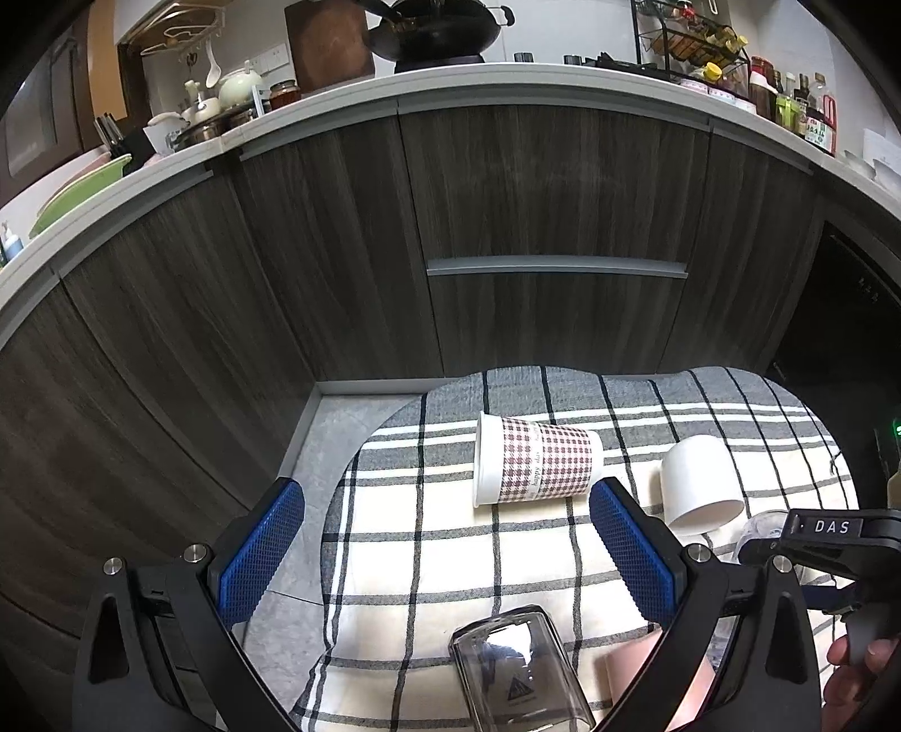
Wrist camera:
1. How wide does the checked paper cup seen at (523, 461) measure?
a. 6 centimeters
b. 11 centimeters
a.
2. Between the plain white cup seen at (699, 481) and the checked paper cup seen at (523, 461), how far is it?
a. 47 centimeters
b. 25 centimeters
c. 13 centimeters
c.
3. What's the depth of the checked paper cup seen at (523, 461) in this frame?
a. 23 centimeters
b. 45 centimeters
a.
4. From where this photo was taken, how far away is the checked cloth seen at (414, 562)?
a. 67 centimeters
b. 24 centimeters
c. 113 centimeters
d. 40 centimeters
b.
